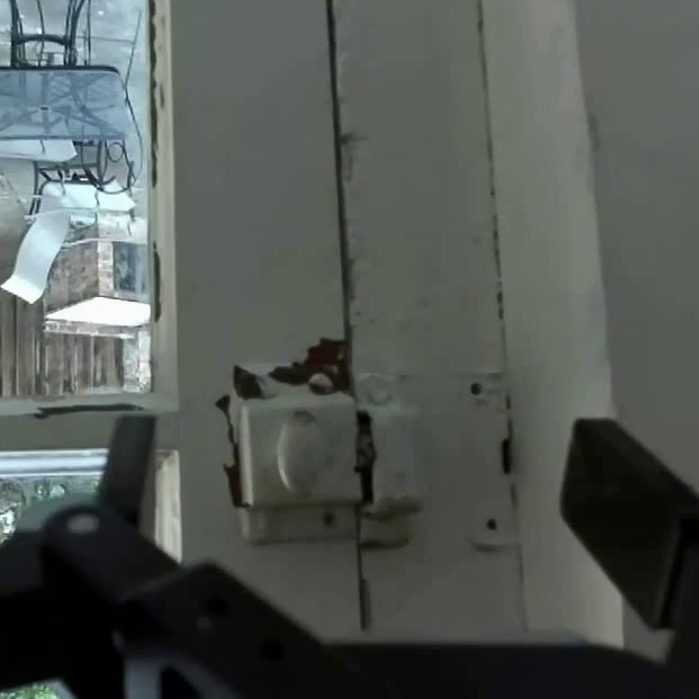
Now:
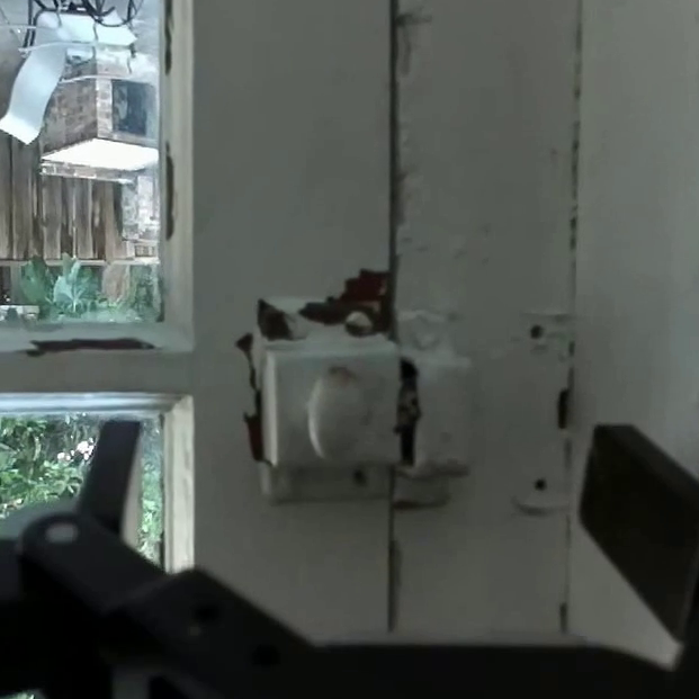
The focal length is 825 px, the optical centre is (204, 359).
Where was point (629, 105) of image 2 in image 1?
[529, 195]
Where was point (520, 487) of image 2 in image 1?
[474, 527]
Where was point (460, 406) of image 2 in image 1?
[411, 449]
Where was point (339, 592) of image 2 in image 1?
[316, 629]
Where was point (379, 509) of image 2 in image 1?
[348, 549]
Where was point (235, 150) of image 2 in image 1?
[210, 242]
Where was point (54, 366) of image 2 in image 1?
[58, 427]
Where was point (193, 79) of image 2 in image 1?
[174, 188]
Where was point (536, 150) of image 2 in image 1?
[462, 238]
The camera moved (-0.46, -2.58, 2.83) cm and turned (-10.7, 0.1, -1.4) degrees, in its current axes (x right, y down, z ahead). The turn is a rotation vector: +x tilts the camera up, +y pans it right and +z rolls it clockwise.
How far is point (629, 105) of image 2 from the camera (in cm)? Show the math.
Same point in image 1: (529, 195)
Lens distortion: small
Corrected for the turn = (529, 195) rotated by (10.7, -0.1, 1.4) degrees = (552, 36)
Disparity in x = 552 - 629 = -77 px
Pixels from centre = 552 - 204 = 348 px
Depth = (focal length * move right - pixels from centre * move ahead) / disparity = (825 * (-0.46) - 348 * 2.83) / (-77) = (-379.5 - 984.84) / (-77) = -1364.34 / (-77) = 17.7 cm
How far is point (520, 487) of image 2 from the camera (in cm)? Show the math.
Same point in image 1: (474, 527)
Lens distortion: small
Corrected for the turn = (474, 527) rotated by (10.7, -0.1, 1.4) degrees = (465, 377)
Disparity in y = 377 - 487 = -110 px
Pixels from centre = 377 - 359 = 18 px
Depth = (focal length * move down - pixels from centre * move ahead) / disparity = (825 * (-2.58) - 18 * 2.83) / (-110) = (-2128.5 - 50.94) / (-110) = -2179.44 / (-110) = 19.8 cm
